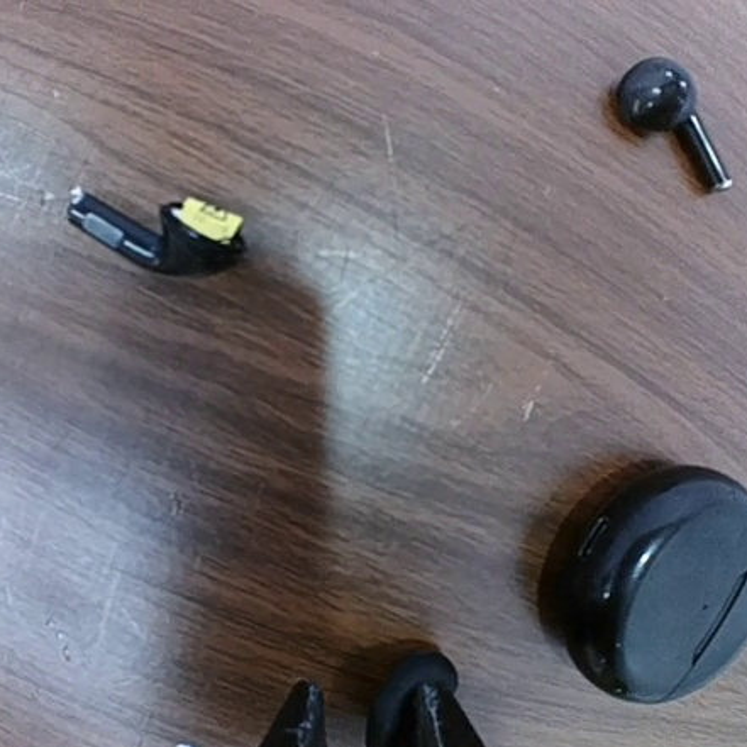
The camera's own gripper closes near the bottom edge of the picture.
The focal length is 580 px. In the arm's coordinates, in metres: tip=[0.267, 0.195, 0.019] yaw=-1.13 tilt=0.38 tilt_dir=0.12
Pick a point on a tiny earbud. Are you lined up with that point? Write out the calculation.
Tiny earbud: at (654, 92)
Where the gripper would land: (362, 679)
Error right in the picture: about 0.060 m
Error up in the picture: about 0.115 m
Picture right, in the arm's axes = (cos(yaw), sin(yaw)) = (cos(-1.13), sin(-1.13)) = (0.427, -0.904)
Picture up, in the arm's axes = (-sin(yaw), cos(yaw)) = (0.904, 0.427)
Move = error right * picture right + error up * picture up = 0.060 * (0.427, -0.904) + 0.115 * (0.904, 0.427) = (0.130, -0.005) m
Target = tip + move = (0.267, 0.195) + (0.130, -0.005) = (0.397, 0.190) m
Length of the move = sqrt(0.130^2 + (-0.005)^2) = 0.130 m
Lined up (within 0.02 m)? 0.130 >= 0.02, so no
